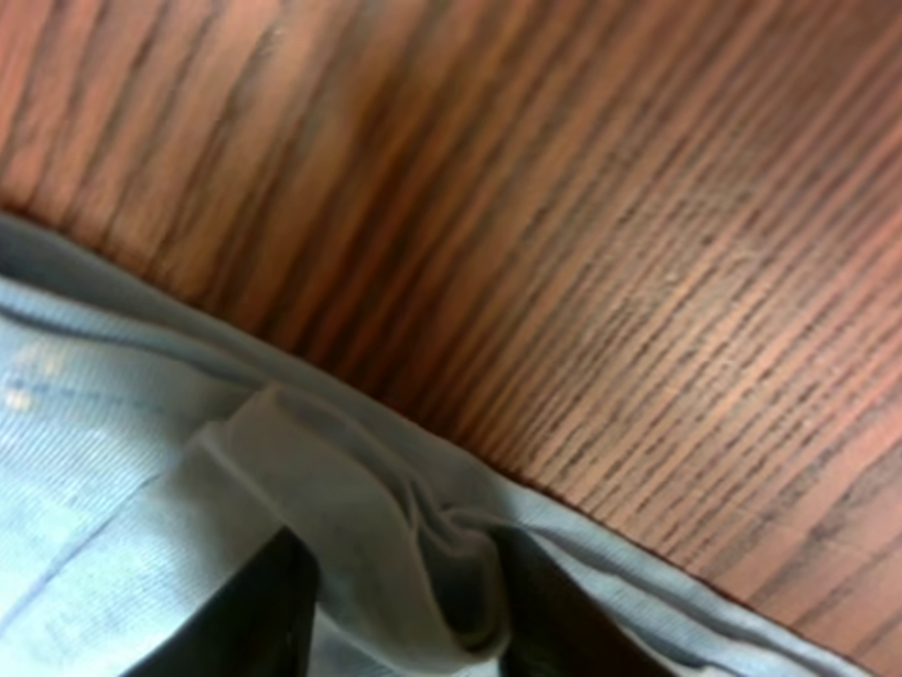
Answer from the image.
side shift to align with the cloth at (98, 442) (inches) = left: 1.6
